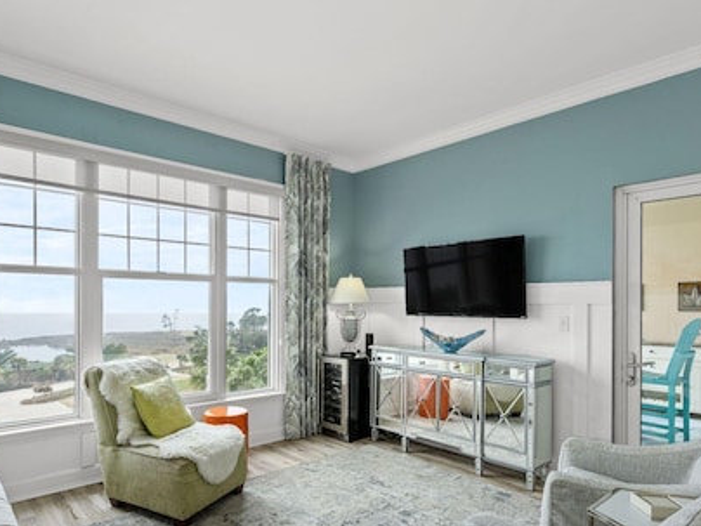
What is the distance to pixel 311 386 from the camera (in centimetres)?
453

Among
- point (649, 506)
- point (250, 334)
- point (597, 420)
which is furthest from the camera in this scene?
point (250, 334)

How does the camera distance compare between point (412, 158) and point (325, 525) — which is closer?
point (325, 525)

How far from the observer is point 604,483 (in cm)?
202

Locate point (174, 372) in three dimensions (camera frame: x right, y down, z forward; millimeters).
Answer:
(-1473, 910, 3713)

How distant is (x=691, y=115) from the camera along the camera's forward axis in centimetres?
338

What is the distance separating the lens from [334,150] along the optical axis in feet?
16.1

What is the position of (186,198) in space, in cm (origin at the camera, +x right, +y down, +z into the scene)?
(-139, -53, 386)

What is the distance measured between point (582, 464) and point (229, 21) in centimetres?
291

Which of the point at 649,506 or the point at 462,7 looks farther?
the point at 462,7

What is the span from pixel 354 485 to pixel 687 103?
3250 mm

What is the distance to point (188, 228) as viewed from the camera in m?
3.92

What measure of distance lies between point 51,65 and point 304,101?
5.80ft

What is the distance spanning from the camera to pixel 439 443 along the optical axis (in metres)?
3.95

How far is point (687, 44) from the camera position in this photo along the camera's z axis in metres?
3.25

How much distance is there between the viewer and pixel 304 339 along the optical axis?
450cm

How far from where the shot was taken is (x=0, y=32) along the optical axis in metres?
2.59

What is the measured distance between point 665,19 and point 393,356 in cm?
284

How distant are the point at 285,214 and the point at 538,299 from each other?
2267 millimetres

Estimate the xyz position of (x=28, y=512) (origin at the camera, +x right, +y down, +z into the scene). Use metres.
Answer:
(-1.97, 1.53, 2.54)

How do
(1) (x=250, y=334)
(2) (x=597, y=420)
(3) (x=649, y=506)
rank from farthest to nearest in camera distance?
(1) (x=250, y=334) → (2) (x=597, y=420) → (3) (x=649, y=506)

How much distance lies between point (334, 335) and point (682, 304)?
2774 millimetres

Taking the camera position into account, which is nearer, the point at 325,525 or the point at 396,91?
the point at 325,525
